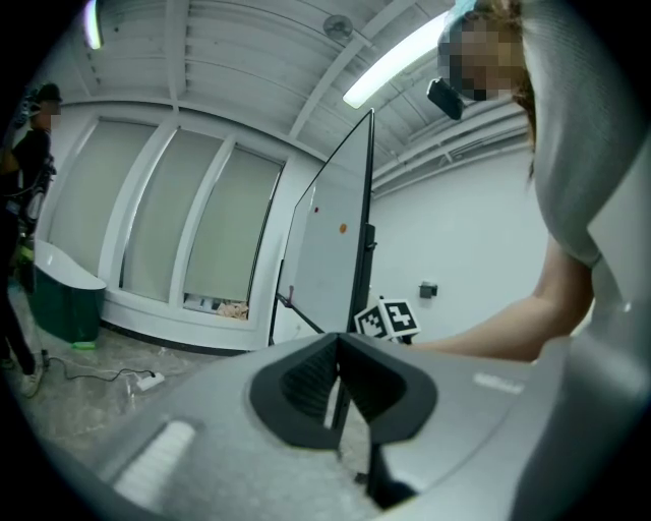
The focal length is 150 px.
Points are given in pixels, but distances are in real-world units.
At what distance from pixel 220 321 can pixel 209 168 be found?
1631mm

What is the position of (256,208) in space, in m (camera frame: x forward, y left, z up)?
(1.669, 0.871, 0.588)

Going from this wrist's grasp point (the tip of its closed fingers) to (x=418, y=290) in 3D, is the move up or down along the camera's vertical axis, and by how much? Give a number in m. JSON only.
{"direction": "down", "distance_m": 0.299}

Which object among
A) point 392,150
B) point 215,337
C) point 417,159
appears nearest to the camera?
point 215,337

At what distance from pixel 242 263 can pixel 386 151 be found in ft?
7.46

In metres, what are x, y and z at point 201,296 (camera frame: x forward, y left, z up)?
(1.292, 1.332, -0.406)

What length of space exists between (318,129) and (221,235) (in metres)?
1.72

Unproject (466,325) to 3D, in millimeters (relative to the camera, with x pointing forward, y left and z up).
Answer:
(1006, -1179, -588)

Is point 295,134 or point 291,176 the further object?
point 291,176

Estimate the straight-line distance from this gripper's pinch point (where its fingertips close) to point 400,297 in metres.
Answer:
1.78

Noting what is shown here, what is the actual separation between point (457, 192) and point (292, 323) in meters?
2.35

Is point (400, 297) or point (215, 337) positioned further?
point (400, 297)

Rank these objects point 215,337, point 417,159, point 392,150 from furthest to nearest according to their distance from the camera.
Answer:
point 392,150 → point 417,159 → point 215,337

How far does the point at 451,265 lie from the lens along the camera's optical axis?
4.132 ft

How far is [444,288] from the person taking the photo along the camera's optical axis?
126.9cm

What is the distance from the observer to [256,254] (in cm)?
163.1

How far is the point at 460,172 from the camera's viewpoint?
1.27 metres

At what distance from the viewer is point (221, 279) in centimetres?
141.2

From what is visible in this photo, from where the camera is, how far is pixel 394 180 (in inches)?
81.71

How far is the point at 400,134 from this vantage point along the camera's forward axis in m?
1.45

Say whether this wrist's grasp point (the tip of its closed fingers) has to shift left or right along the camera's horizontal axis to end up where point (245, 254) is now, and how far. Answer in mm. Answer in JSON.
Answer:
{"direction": "left", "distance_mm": 946}

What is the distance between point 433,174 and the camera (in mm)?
1563

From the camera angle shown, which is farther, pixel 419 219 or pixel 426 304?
pixel 419 219

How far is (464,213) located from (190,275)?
111.69 inches

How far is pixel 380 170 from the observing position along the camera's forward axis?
1707 millimetres

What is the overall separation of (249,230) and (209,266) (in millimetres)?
589

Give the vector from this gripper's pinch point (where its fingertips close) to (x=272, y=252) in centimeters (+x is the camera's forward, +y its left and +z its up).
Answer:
(158.2, 67.6, 10.8)
